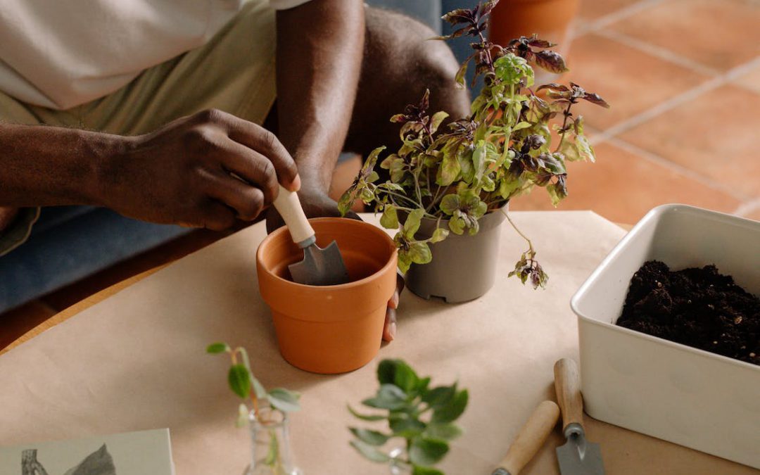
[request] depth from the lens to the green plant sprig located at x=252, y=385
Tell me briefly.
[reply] Maybe 0.87 m.
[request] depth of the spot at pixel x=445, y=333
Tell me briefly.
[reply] Maybe 1.26 m.
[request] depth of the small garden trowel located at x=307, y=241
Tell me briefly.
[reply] Maybe 1.19 m.
